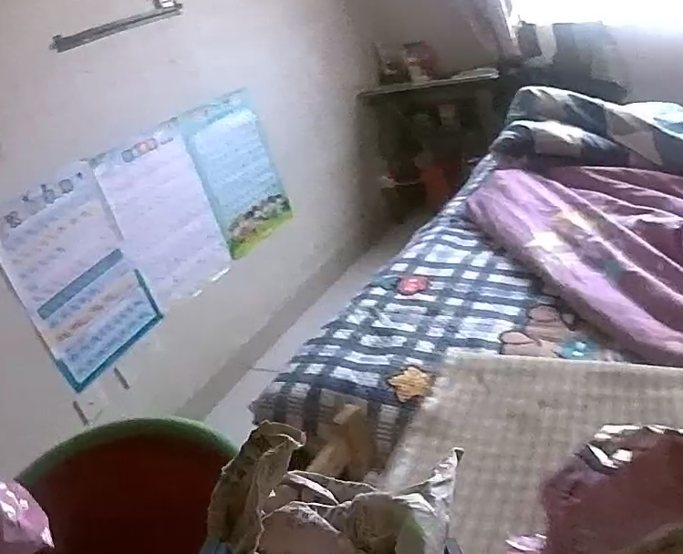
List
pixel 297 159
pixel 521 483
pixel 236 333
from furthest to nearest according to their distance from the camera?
pixel 297 159, pixel 236 333, pixel 521 483

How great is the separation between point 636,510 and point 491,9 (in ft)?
8.849

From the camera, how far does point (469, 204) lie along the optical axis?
152.8 centimetres

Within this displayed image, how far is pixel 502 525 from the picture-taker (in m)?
0.273

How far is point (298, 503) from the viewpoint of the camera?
10.9cm

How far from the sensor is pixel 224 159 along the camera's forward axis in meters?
1.966

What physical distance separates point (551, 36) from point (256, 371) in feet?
6.779

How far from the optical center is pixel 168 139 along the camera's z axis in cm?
175.5

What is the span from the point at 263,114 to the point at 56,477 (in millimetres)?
1963

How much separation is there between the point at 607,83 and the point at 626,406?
249.3cm

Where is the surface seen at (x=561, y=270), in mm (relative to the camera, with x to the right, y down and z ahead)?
(455, -31, 1115)

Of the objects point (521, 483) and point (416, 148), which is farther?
point (416, 148)

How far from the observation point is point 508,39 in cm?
246.8

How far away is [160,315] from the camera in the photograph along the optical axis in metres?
1.719

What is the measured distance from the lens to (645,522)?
0.210 meters

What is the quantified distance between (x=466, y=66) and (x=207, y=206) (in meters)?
1.633

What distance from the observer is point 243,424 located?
175.8 cm

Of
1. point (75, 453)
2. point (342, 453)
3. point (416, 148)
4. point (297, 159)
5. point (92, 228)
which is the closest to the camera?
point (75, 453)

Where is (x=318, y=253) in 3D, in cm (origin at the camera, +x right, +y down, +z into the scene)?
(-9.7, -10.1, 243.0)

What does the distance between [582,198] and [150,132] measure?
1.280 metres

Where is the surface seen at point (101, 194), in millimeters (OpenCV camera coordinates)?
(-694, -272, 1548)

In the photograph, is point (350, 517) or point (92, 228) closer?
point (350, 517)

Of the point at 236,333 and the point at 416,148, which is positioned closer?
the point at 236,333
